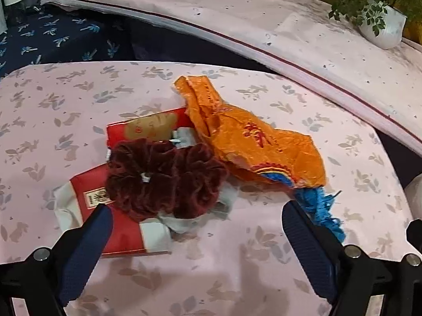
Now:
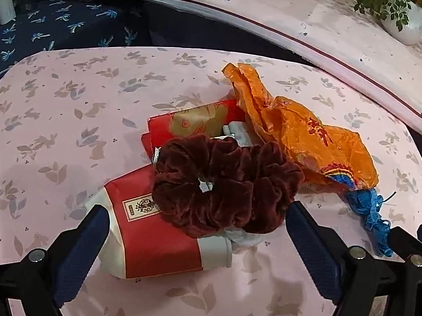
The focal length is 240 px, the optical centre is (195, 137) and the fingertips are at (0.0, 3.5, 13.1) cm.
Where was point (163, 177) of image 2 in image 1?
[111, 172]
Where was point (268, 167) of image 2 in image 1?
[193, 164]
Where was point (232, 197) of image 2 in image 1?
[157, 186]
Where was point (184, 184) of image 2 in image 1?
[126, 177]
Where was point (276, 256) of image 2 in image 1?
[218, 246]
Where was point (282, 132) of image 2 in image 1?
[216, 136]
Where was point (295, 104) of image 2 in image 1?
[237, 110]
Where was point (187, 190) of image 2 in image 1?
[127, 181]
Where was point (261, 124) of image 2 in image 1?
[205, 129]
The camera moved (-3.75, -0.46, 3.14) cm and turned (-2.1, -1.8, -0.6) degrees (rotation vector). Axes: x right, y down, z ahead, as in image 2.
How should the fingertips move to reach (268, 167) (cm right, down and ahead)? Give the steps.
Match in image 1: (193, 164)
Lens distortion: small
Corrected for the turn = (193, 164) rotated by (2.1, 1.8, 0.6) degrees = (200, 155)
Parallax in x = 200 - 268 = -68 px
Pixels from centre = 200 - 195 = 5 px
Depth = (focal length * move right - pixels from centre * move ahead) / parallax = (240 * (-3.75) - 5 * 3.14) / (-68) = (-900 - 15.7) / (-68) = -915.7 / (-68) = 13.5 cm
Right of the camera = (x - centre x) * depth / focal length = (268 - 195) * 13.5 / 240 = 4.1 cm
Down from the camera = (y - centre y) * depth / focal length = (167 - 137) * 13.5 / 240 = 1.7 cm
Offset = (right, down, depth) - fingertips = (4.1, 1.7, 13.5) - (0.0, 3.5, 13.1) = (4.1, -1.8, 0.4) cm
Would the fingertips close on that exact spot? maybe
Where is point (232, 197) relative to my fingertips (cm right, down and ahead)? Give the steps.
Match in image 1: (157, 186)
Lens distortion: small
Corrected for the turn = (157, 186) rotated by (2.1, 1.8, 0.6) degrees = (164, 176)
Parallax in x = 164 - 232 = -68 px
Pixels from centre = 164 - 195 = -31 px
Depth = (focal length * move right - pixels from centre * move ahead) / parallax = (240 * (-3.75) - (-31) * 3.14) / (-68) = (-900 - (-97.34)) / (-68) = -802.66 / (-68) = 11.8 cm
Right of the camera ≈ 1.8 cm
Down from the camera ≈ 3.1 cm
Offset = (right, down, depth) - fingertips = (1.8, 3.1, 11.8) - (0.0, 3.5, 13.1) = (1.8, -0.4, -1.3) cm
Would the fingertips close on that exact spot? yes
